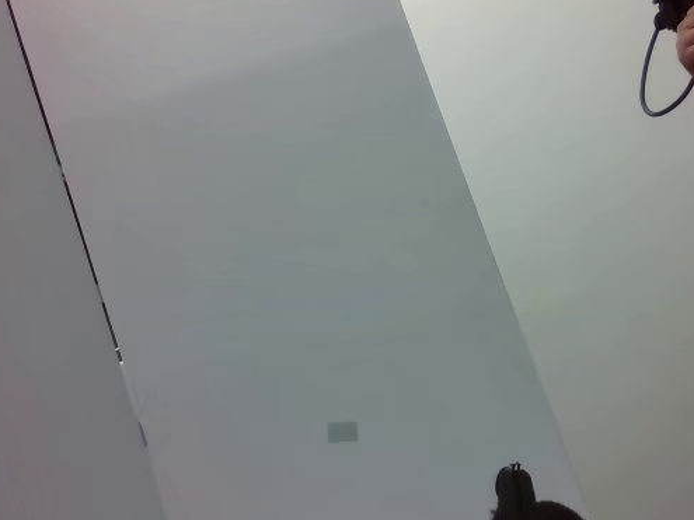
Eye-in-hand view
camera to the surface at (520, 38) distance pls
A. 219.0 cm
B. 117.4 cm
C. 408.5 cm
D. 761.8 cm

A

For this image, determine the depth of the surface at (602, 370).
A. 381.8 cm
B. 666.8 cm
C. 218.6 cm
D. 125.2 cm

C

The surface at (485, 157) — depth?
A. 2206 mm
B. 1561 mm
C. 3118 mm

A

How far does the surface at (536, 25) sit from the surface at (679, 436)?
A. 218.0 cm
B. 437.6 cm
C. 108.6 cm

C

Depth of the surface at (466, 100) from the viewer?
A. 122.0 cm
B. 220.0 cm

B

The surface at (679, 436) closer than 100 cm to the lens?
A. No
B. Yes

A

